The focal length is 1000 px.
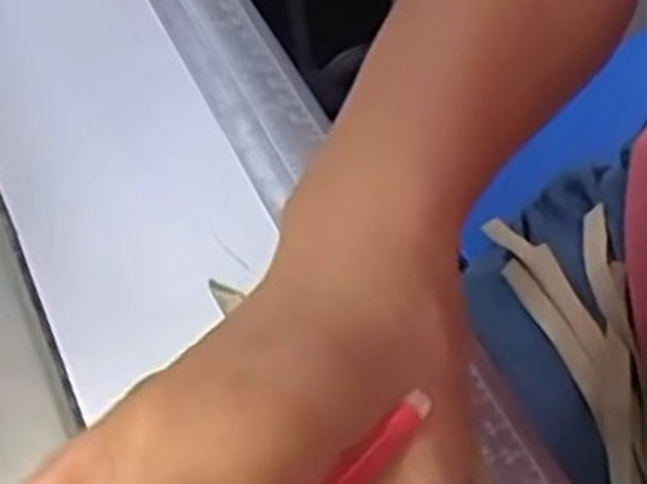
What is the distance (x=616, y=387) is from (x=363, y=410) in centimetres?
24.1

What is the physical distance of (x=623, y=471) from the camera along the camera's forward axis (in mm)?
407

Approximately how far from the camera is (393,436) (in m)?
0.208

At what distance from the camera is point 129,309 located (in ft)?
1.839

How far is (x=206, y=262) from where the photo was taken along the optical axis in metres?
0.572

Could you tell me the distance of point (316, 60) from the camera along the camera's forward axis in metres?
1.254

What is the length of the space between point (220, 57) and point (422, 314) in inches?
7.26

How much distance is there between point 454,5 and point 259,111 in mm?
87

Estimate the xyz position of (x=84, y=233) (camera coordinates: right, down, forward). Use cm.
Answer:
(-12.3, -0.4, 52.9)

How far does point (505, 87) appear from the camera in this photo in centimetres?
29.8

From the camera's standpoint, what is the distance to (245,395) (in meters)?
0.197

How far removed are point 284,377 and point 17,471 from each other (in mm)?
120

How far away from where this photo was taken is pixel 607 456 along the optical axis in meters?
0.409

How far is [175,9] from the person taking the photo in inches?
15.50

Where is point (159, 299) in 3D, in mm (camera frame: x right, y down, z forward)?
(-91, 33, 564)

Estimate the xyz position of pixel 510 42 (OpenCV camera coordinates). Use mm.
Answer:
(57, -60, 305)
